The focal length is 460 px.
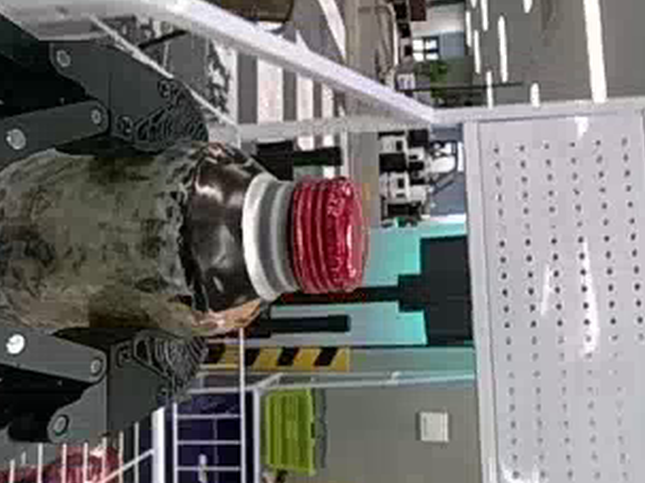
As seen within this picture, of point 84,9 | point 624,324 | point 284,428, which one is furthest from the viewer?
point 284,428

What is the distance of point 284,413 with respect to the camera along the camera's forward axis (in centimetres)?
185.6

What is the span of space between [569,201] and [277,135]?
31.2 centimetres

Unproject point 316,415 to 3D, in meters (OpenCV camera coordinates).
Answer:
(-0.022, 0.721, 1.914)

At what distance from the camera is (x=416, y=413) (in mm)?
2002

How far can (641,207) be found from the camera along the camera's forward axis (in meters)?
0.413

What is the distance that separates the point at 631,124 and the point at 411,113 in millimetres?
217

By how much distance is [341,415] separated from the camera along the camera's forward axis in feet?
6.884

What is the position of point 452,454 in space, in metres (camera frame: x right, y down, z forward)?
(0.564, 0.923, 1.942)

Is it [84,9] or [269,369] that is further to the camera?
[269,369]

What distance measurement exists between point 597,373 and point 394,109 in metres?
0.317

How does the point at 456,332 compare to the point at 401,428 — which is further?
the point at 401,428

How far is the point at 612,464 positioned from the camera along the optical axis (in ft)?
1.328

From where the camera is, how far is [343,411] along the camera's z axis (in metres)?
2.098

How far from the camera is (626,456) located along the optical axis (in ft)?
1.322

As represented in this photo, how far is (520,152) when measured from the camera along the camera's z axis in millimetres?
444

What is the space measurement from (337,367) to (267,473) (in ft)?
1.631

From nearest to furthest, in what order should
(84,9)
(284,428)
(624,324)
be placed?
(84,9) < (624,324) < (284,428)

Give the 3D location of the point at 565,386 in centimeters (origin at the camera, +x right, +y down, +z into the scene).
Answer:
(23.3, 14.0, 42.0)

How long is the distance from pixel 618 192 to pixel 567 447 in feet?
0.824

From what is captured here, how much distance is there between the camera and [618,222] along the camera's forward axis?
0.417 metres

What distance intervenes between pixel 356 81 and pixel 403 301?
100.4 cm
